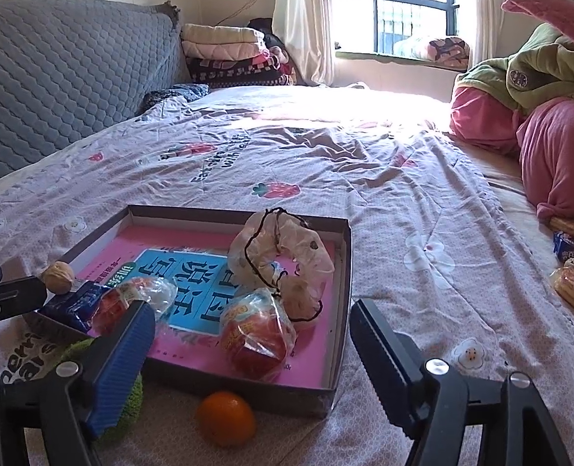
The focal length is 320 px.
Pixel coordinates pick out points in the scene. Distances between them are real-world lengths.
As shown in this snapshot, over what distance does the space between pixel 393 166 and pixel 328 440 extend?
50.2 centimetres

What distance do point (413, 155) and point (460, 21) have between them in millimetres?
3189

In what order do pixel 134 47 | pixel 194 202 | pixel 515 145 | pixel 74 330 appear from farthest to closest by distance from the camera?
pixel 134 47, pixel 515 145, pixel 194 202, pixel 74 330

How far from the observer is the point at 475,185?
50.2 cm

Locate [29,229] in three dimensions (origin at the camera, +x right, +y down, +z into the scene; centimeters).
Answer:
(-39.4, 0.0, 36.7)

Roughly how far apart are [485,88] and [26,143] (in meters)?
1.366

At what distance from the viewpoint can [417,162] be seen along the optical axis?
0.596m

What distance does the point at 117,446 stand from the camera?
154 mm

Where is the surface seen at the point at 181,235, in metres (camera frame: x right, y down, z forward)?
(-0.135, 0.003, 0.392)

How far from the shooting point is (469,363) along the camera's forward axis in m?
0.214

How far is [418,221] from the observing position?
41.7 cm

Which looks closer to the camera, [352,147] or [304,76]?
[352,147]

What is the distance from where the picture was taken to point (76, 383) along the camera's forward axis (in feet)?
0.203

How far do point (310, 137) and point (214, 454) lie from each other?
2.203ft

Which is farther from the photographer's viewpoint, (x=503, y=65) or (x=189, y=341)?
(x=503, y=65)

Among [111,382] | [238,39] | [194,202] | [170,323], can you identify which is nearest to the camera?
[111,382]

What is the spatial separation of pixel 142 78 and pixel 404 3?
3.055 meters

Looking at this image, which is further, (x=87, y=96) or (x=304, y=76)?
(x=304, y=76)

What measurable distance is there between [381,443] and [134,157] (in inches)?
26.83

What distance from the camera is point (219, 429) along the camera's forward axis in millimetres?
160

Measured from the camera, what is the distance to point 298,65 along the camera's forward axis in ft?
7.719

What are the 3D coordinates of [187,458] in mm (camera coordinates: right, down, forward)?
(-59, 146, 156)

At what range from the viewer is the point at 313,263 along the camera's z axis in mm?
261
